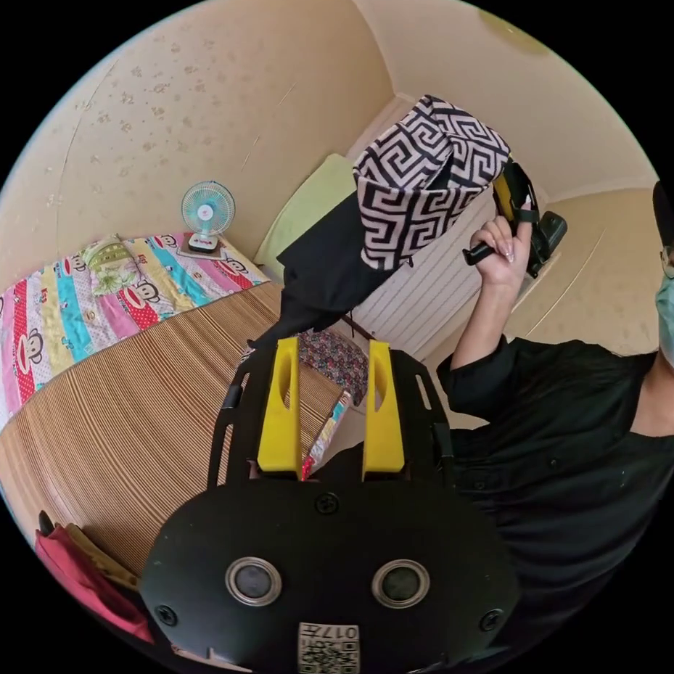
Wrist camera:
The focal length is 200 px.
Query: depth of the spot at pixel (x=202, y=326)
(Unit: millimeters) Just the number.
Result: 934
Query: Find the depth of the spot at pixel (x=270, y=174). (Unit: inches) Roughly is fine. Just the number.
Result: 60
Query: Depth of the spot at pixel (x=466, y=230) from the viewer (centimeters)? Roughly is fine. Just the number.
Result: 191
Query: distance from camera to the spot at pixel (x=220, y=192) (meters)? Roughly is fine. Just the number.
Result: 1.04
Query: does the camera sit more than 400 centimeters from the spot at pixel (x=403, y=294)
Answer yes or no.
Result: No.
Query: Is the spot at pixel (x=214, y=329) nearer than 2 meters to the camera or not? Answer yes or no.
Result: Yes.
